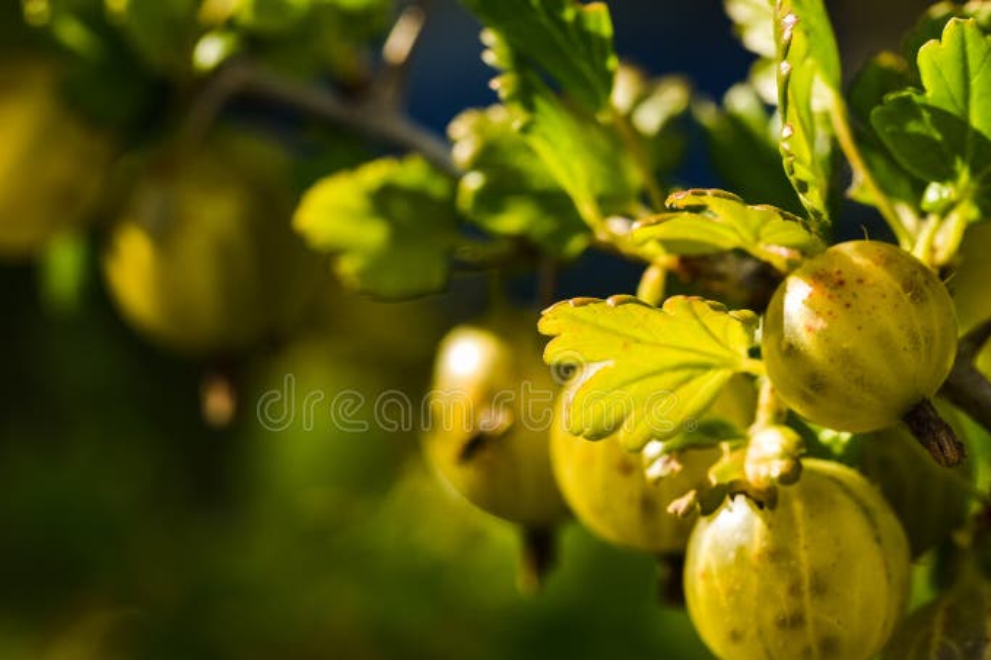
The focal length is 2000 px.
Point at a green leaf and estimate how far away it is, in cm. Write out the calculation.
Pixel: (645, 362)
Opposite edges: (548, 362), (747, 351)
Span in pixels = sqrt((747 - 548)**2 + (362 - 351)**2) = 199 px
True span ~ 1.5 cm
Distance from the camera = focal length * true span / span in pixels = 2000 * 1.5 / 199 = 15.1 cm
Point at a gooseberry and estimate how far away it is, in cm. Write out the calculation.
Pixel: (799, 578)
Opposite edges: (702, 637), (895, 520)
Span in pixels = sqrt((895 - 702)**2 + (637 - 520)**2) = 226 px
True span ~ 1.7 cm
Distance from the camera = focal length * true span / span in pixels = 2000 * 1.7 / 226 = 15.0 cm
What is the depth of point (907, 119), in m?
0.15
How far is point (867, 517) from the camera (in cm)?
15.4
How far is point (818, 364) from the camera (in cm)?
14.5
